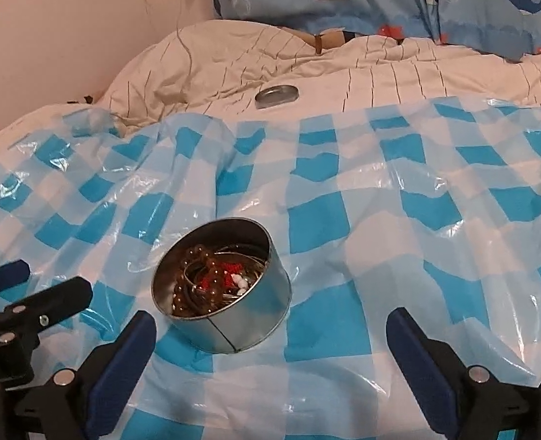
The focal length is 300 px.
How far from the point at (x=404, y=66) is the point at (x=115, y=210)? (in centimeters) 66.7 centimeters
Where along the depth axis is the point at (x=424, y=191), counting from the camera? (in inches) 10.5 inches
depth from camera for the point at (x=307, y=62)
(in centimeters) 74.4 centimeters
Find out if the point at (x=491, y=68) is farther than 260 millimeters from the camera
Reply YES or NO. YES
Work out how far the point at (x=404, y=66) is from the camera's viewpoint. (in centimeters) 59.6 centimeters
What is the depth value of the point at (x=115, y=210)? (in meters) 0.333 meters
